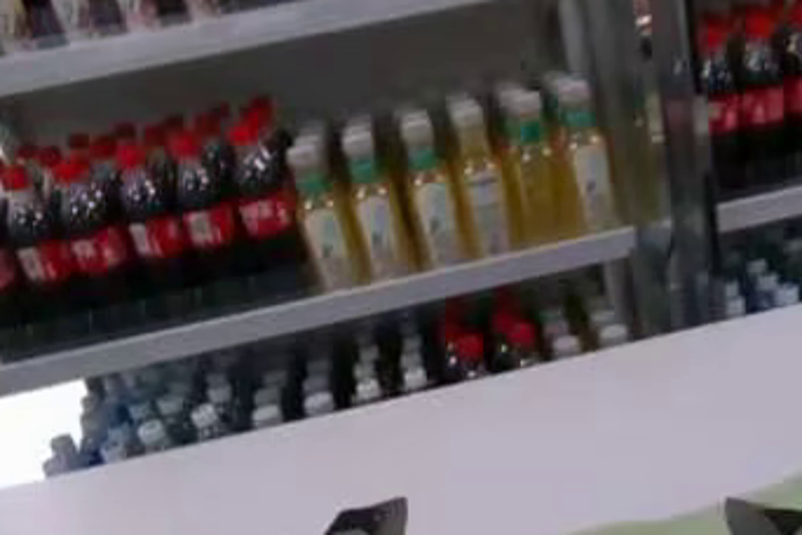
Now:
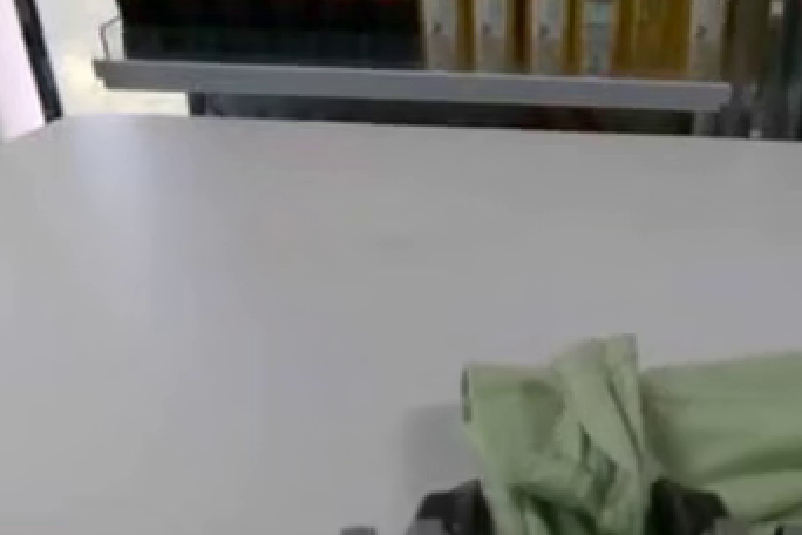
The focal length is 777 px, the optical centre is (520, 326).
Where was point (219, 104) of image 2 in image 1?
[113, 381]
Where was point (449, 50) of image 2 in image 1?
[344, 268]
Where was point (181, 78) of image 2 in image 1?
[66, 368]
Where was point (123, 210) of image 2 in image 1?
out of view
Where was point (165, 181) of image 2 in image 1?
out of view
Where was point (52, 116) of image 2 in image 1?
out of view
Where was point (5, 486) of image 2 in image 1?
out of view
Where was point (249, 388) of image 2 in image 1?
out of view
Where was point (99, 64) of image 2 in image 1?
out of view
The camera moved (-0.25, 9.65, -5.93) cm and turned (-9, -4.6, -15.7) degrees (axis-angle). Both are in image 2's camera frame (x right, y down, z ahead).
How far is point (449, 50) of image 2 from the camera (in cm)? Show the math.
Match in image 1: (344, 268)
Lens distortion: small
With the camera's turn undone = (344, 268) rotated by (9, 4.6, 15.7) degrees = (443, 108)
Shift in y = 108 - 50 = 58 px
Pixels from centre = 108 - 326 = -218 px
Depth = (focal length × move down - pixels from centre × move ahead) / shift = (777 × 9.65 - (-218) × (-5.93)) / 58 = (7498.05 - 1292.74) / 58 = 6205.31 / 58 = 107.0 cm
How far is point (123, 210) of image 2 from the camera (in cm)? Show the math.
Match in image 1: out of view, so can't triangulate
Depth by eye ≈ 43.4 cm
